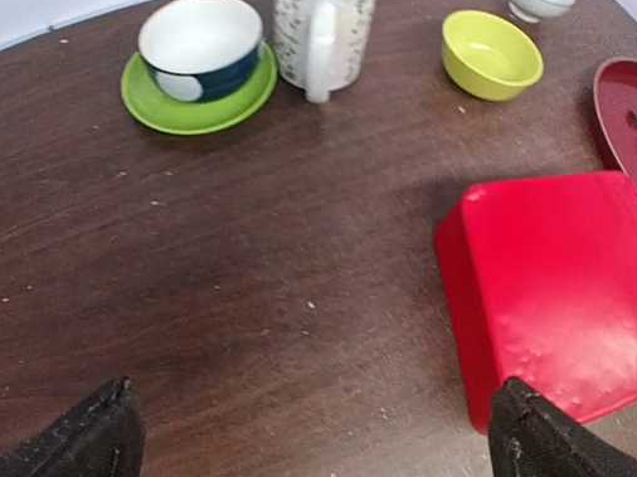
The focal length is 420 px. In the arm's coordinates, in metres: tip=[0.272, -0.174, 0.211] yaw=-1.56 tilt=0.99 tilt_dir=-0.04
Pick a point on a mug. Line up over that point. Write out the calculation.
Mug: at (319, 49)
Where the gripper would land: (295, 418)
Offset right in the image ≈ 0.009 m
Offset up in the image ≈ 0.244 m
Image right, in the arm's axes = (cos(yaw), sin(yaw)) = (cos(-1.56), sin(-1.56)) = (0.011, -1.000)
Image up, in the arm's axes = (-sin(yaw), cos(yaw)) = (1.000, 0.011)
Move = offset right × image right + offset up × image up = 0.009 × (0.011, -1.000) + 0.244 × (1.000, 0.011) = (0.244, -0.006) m
Goal = tip + move = (0.272, -0.174) + (0.244, -0.006) = (0.516, -0.180) m
Distance to move = √(0.244² + (-0.006)²) = 0.244 m
Lined up already (within 0.02 m)? 0.244 ≥ 0.02, so no
